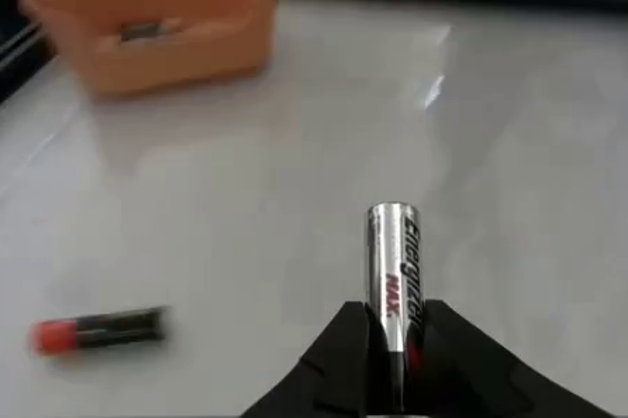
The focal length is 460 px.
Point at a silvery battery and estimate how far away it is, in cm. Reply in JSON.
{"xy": [394, 301], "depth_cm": 9.7}
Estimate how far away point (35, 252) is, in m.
0.22
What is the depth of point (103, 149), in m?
0.27
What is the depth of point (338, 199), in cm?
24.9
